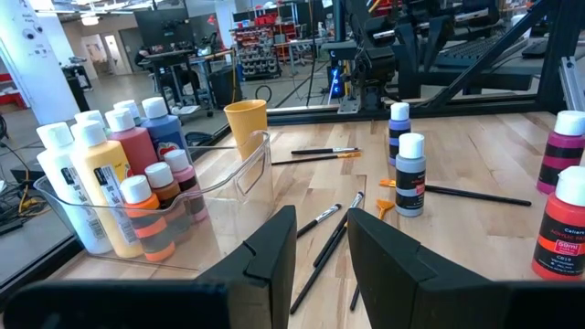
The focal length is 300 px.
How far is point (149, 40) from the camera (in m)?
3.513
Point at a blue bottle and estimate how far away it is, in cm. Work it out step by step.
Pixel: (161, 124)
Edge pixels: (148, 99), (174, 149)
Span in pixels = sqrt((174 - 148)^2 + (149 - 99)^2) = 56 px
Actual span: about 7.1 cm
Distance = focal length * actual span / span in pixels = 300 * 7.1 / 56 = 38.0 cm
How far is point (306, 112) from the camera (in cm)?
74.1
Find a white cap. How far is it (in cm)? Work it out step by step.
Pixel: (411, 141)
Edge pixels: (411, 132), (411, 158)
Span in pixels = 158 - 132 = 26 px
Actual span: about 2.9 cm
Distance = focal length * actual span / span in pixels = 300 * 2.9 / 26 = 33.5 cm
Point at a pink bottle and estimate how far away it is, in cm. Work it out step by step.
Pixel: (129, 133)
Edge pixels: (116, 109), (144, 169)
Span in pixels = sqrt((144 - 116)^2 + (169 - 109)^2) = 66 px
Actual span: about 7.7 cm
Distance = focal length * actual span / span in pixels = 300 * 7.7 / 66 = 35.0 cm
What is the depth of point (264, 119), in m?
0.577
